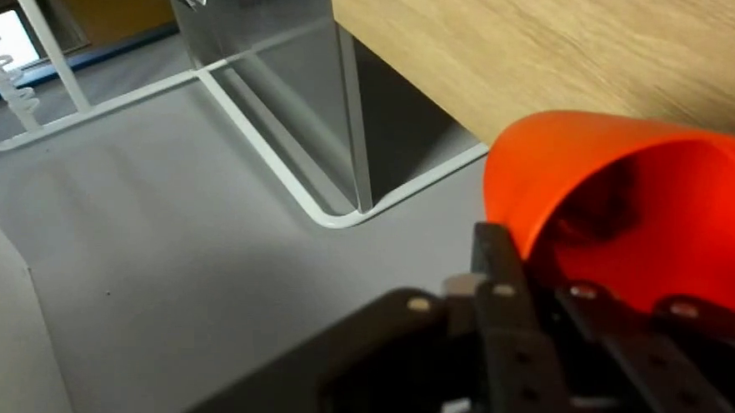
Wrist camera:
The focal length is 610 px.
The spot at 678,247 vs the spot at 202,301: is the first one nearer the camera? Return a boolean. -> true
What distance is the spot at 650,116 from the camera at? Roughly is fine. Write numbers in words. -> thirty-six centimetres
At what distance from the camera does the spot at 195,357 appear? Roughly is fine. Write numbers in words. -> ninety-four centimetres
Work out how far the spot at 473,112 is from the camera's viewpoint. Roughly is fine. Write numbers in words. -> fifty-two centimetres
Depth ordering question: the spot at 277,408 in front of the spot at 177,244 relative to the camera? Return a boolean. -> true
